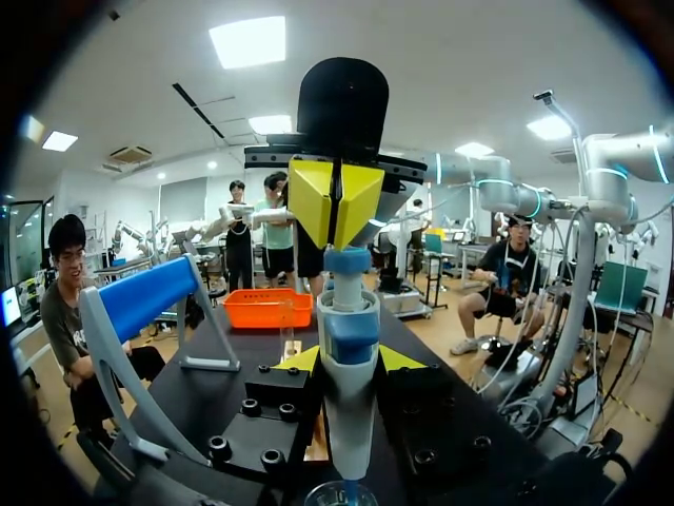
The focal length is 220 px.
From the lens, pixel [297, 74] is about 1.59 metres away.
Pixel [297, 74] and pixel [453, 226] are 5.04 metres apart.
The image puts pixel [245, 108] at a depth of 2.09 metres.
